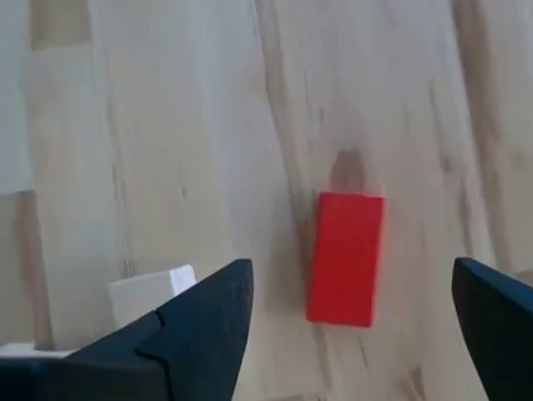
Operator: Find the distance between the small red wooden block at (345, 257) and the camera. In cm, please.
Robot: ~19 centimeters
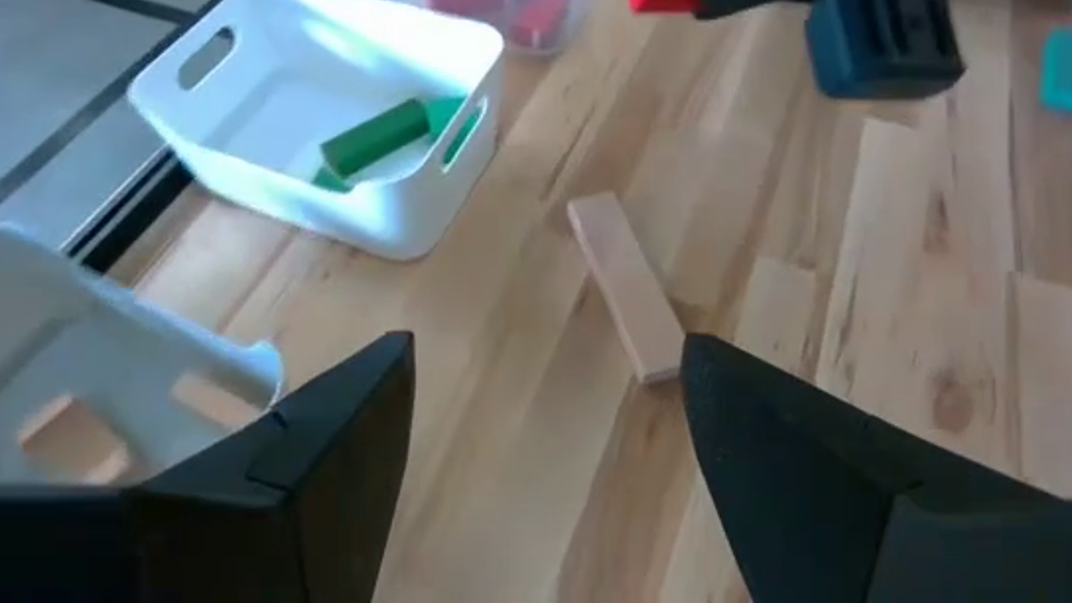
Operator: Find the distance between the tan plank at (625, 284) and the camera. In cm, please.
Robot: ~36 centimeters
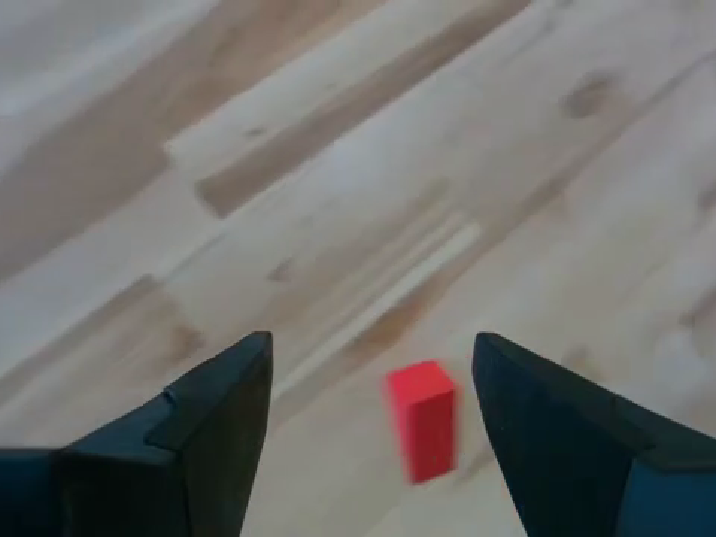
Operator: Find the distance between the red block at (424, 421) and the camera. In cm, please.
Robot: ~26 centimeters
